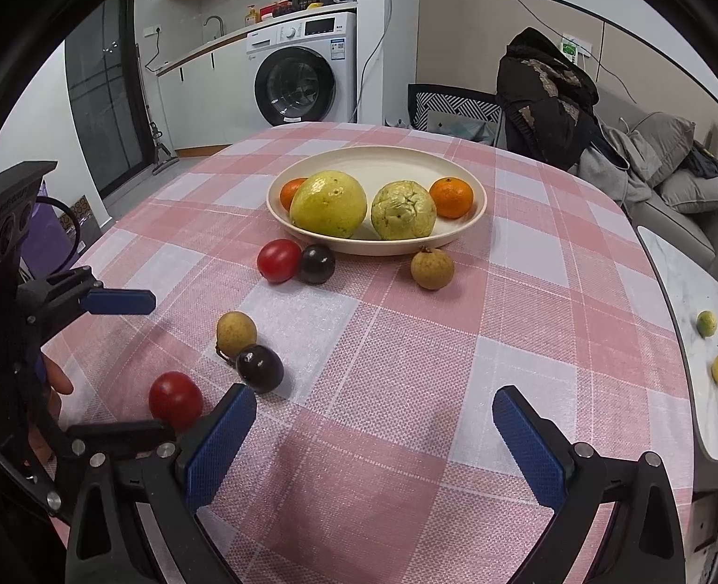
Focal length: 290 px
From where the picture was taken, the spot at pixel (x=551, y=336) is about 157 mm away.
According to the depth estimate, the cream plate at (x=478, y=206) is 225 mm from the camera.
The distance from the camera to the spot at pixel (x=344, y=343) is 162 mm.
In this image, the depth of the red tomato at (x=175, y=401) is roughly 112 mm.
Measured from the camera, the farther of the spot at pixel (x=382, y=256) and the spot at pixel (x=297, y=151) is the spot at pixel (x=297, y=151).
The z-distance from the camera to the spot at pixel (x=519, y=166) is 361 mm.
